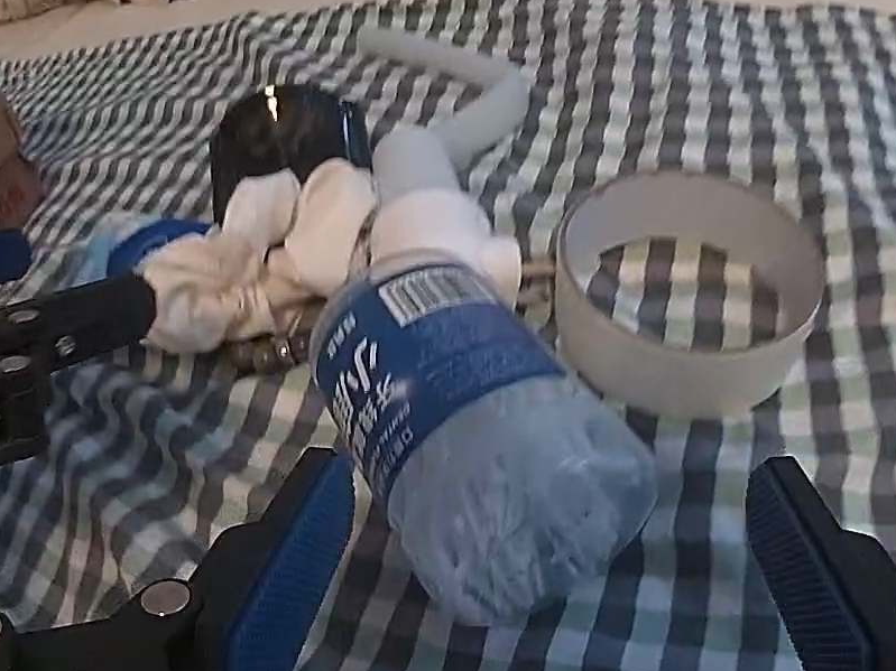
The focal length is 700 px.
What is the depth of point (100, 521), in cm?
17.7
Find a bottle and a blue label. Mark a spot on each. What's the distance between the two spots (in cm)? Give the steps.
Bottle: at (506, 476), depth ~ 13.9 cm
Blue label: at (418, 344), depth ~ 16.3 cm
Offset across the image ~ 3.4 cm
Depth offset = 16.3 - 13.9 = 2.4 cm
Total distance = sqrt(offset across the image**2 + depth offset**2) = sqrt(3.4**2 + 2.4**2) = 4.2 cm
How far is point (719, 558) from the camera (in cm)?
16.6
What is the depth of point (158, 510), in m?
0.188
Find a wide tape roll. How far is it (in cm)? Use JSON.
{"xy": [649, 375], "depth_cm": 18.6}
